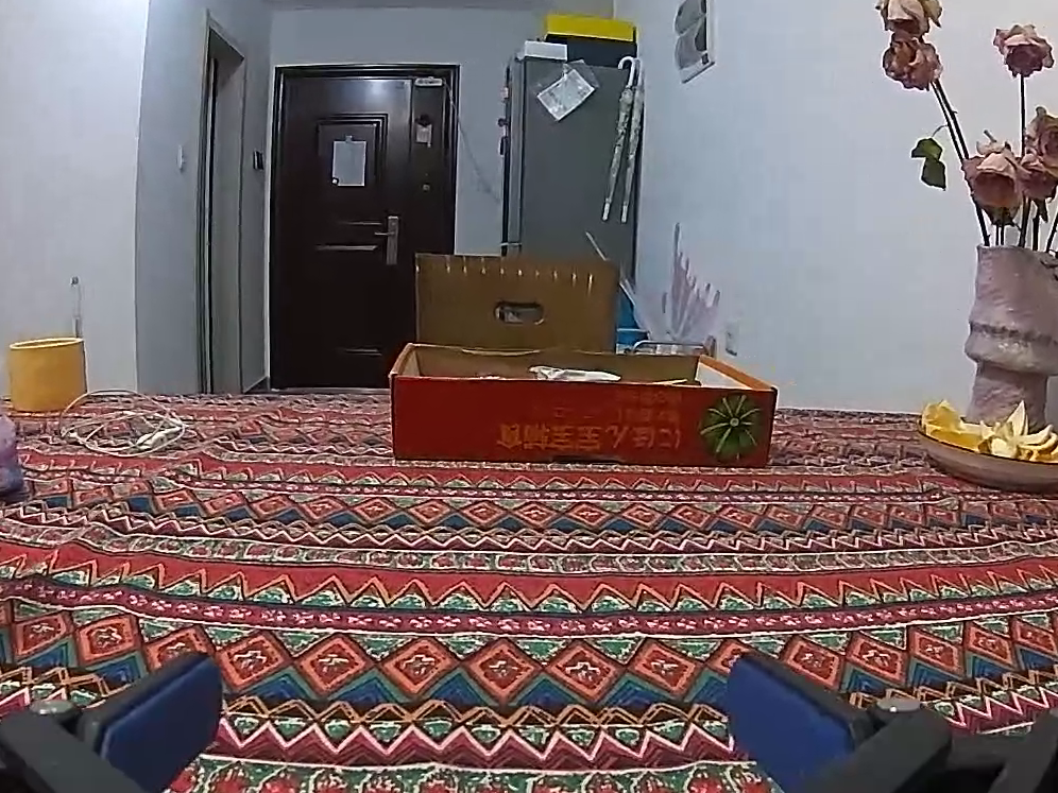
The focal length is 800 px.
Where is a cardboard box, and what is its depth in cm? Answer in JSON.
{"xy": [461, 406], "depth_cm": 64.5}
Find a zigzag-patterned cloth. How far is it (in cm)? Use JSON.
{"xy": [473, 669], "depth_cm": 33.0}
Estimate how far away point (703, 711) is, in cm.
29.8
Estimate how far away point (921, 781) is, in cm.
7.7
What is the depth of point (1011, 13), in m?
0.837
